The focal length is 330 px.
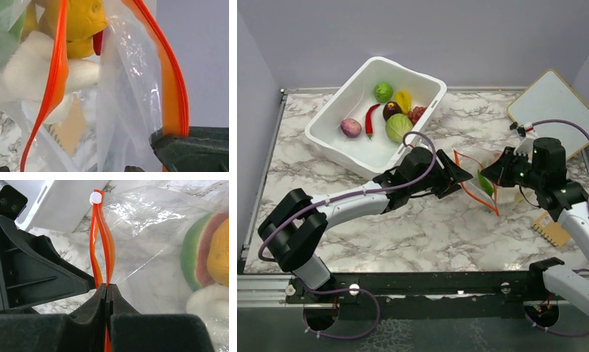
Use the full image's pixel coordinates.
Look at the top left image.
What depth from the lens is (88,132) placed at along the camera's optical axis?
0.569m

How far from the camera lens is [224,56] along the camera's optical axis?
1.966ft

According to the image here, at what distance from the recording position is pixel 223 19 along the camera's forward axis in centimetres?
59.1

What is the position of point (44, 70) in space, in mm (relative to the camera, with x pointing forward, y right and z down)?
(279, -59, -13)

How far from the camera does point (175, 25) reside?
0.619 m

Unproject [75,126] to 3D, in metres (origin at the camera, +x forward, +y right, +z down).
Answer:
(0.493, -0.059, 0.060)

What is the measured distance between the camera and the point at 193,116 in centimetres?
63.4

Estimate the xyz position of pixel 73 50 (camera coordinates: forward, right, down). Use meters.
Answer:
(0.292, -0.036, -0.030)

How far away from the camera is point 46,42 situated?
277 millimetres

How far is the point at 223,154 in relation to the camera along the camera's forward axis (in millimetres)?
171

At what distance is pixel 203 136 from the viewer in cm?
17.5

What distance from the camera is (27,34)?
0.271 m
